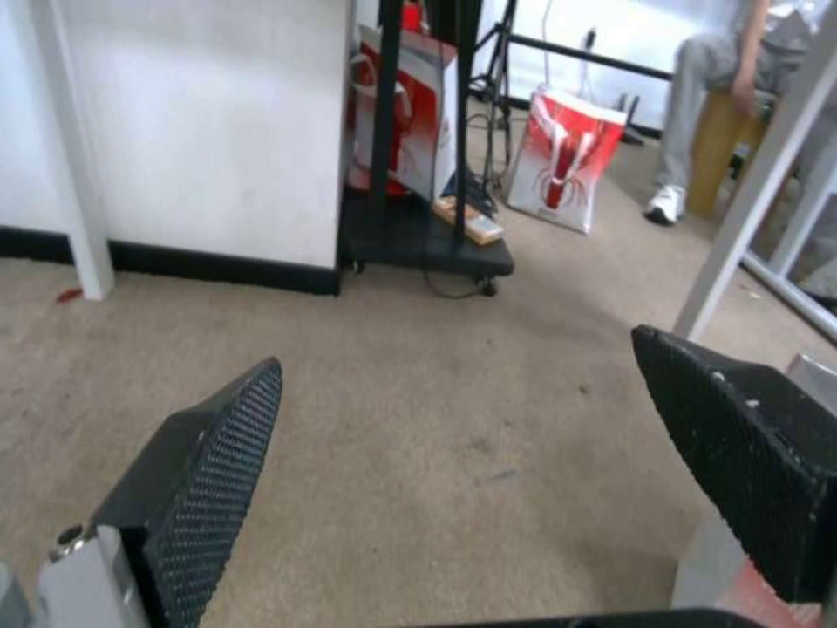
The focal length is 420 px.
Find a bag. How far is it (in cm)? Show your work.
Location: (571, 136)
Edges: (519, 144), (602, 172)
Size in pixels = sqrt((602 - 519)^2 + (172 - 144)^2) = 88 px
Actual size: about 27.5 cm
Depth = focal length * actual size / size in pixels = 420 * 27.5 / 88 = 131.2 cm
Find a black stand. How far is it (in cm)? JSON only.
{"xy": [384, 229], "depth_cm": 101.8}
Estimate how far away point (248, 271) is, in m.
0.875
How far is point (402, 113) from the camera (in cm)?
99.1
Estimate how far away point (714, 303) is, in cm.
91.3
